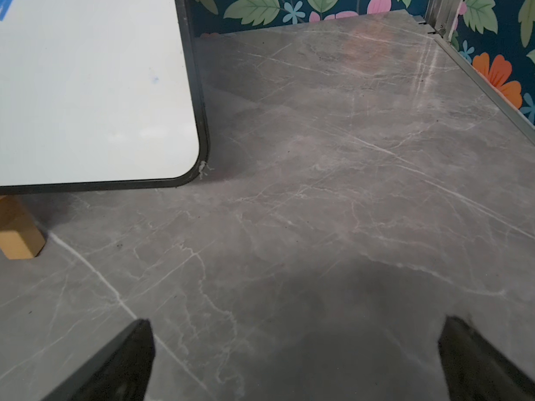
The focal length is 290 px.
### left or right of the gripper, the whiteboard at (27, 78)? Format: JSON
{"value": "left"}

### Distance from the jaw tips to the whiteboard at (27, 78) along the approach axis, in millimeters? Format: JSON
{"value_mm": 93}

